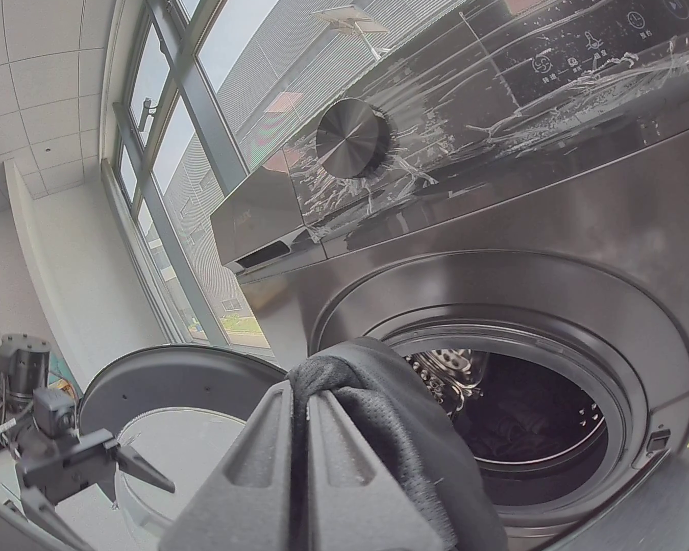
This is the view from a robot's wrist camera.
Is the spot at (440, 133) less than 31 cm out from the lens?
Yes
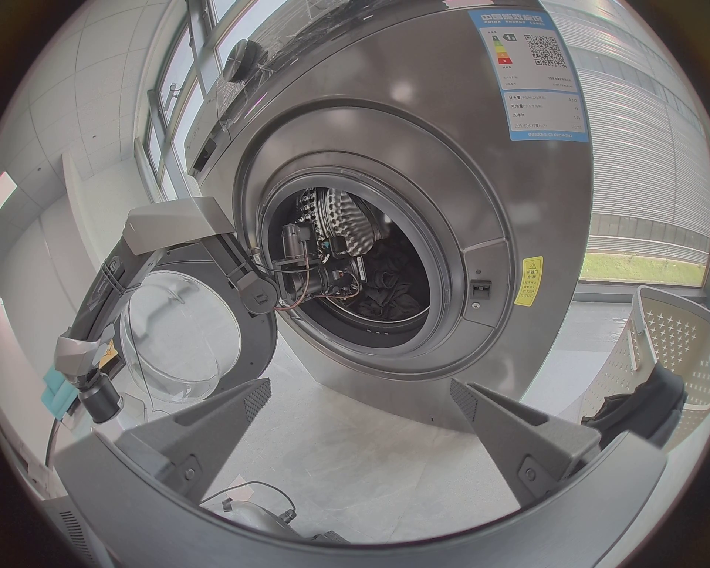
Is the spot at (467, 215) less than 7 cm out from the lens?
No
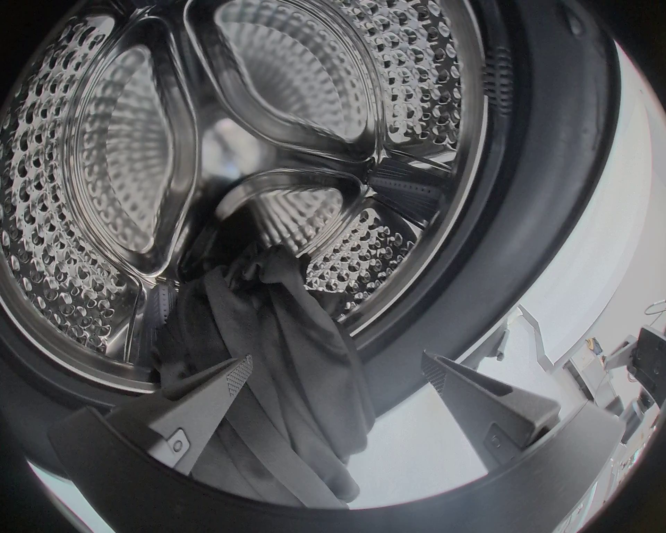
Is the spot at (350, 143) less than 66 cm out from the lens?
Yes
